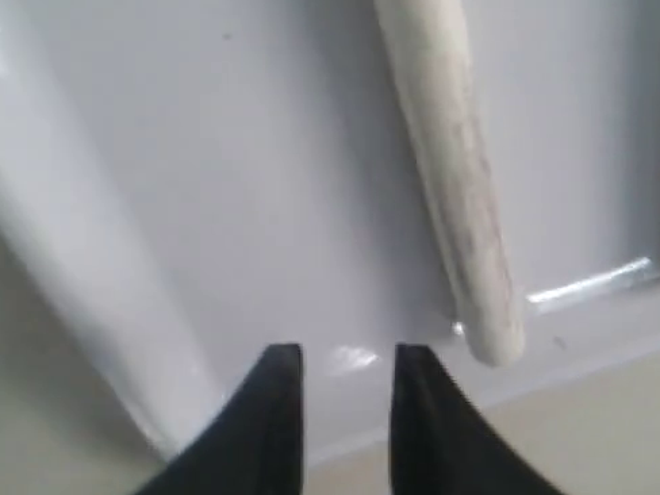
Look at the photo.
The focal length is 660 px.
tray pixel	[204, 125]
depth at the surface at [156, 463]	18.3 cm
